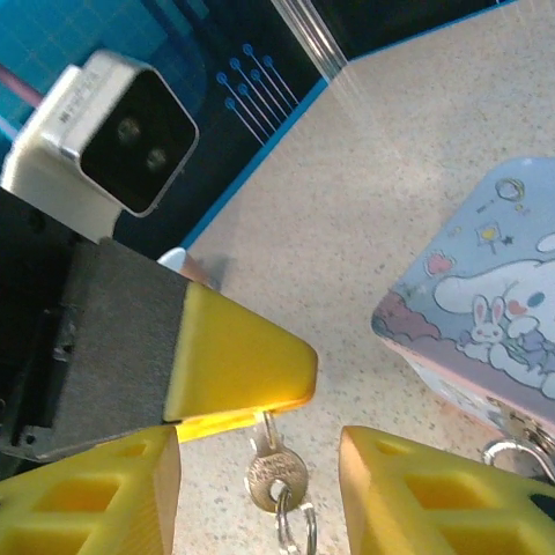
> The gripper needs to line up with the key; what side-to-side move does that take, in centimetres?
Right: 0.4 centimetres
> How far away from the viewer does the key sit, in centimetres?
11.4 centimetres
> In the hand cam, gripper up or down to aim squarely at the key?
Down
